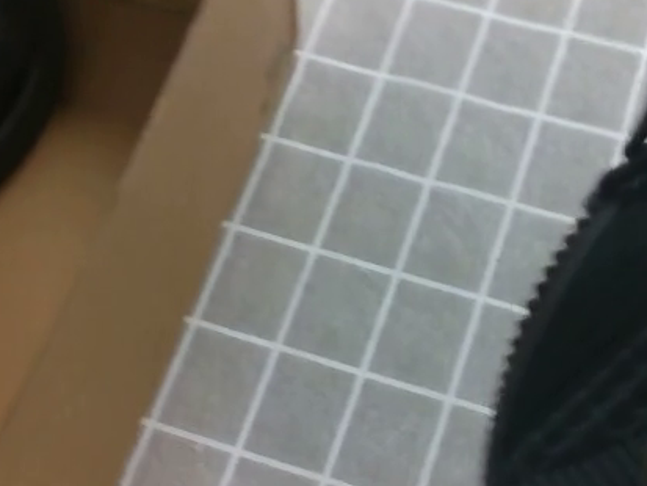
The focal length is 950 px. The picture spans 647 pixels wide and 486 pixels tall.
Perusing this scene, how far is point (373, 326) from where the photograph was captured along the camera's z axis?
0.41 metres

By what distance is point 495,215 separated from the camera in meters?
0.43

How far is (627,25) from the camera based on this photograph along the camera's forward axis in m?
0.46

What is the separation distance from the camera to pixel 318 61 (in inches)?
18.36

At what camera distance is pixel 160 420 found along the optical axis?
400mm

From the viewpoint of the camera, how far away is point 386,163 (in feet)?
1.45

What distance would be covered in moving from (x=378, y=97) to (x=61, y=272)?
0.17 meters

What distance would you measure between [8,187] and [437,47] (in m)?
0.21

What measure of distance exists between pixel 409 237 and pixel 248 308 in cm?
7.9

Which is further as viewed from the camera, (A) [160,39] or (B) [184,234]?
(A) [160,39]

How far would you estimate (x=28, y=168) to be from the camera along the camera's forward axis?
17.74 inches

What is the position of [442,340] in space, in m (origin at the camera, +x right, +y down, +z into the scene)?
(0.051, 0.042, 0.405)

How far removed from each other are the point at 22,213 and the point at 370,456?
0.636 ft

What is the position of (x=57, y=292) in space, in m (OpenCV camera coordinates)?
(-0.118, 0.022, 0.426)

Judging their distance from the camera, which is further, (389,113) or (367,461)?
(389,113)

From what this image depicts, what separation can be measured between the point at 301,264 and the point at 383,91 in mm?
95

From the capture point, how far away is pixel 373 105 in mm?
454

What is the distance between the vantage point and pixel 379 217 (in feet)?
1.41

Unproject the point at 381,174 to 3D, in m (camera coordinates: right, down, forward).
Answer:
(0.027, -0.031, 0.439)

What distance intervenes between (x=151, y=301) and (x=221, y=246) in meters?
0.07
